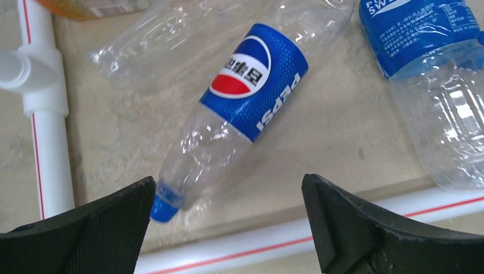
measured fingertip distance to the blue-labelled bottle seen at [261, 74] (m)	0.079
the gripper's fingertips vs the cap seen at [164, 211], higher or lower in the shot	higher
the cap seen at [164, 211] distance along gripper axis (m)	0.005
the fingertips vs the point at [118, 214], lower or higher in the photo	higher
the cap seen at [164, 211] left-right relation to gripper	left
